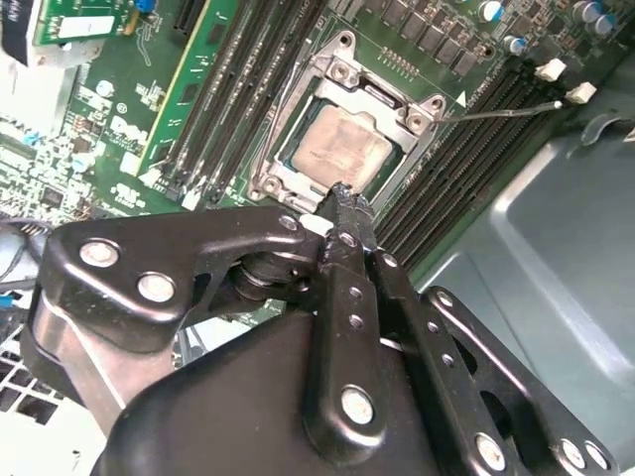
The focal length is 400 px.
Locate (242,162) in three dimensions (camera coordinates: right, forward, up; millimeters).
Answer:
(-40, 217, 41)

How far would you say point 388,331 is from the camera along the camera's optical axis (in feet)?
0.327

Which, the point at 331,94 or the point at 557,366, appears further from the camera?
the point at 331,94

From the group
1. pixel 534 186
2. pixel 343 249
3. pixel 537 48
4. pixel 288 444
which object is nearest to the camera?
pixel 288 444

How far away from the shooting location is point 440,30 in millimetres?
179

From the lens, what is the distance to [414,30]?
0.178 meters

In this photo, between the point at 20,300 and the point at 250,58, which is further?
the point at 20,300

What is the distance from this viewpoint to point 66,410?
0.235 meters

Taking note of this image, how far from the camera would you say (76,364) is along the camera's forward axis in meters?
0.067

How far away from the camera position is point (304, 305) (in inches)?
3.95

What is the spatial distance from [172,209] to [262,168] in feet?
0.209

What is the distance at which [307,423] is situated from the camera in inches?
2.44

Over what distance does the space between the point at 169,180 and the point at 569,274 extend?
206 millimetres

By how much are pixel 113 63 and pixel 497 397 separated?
0.215m

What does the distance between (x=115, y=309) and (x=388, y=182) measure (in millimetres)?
177

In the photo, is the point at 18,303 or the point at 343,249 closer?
the point at 343,249

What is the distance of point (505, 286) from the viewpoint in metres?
0.190

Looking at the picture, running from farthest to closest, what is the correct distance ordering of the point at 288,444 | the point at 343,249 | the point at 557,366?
the point at 557,366, the point at 343,249, the point at 288,444

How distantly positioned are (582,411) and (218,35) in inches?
8.08

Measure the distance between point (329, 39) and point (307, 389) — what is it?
6.61 inches

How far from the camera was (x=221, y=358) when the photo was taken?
68mm

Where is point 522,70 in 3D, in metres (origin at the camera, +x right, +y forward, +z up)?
(0.095, 0.180, 0.076)

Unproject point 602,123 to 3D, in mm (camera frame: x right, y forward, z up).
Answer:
(134, 182, 53)
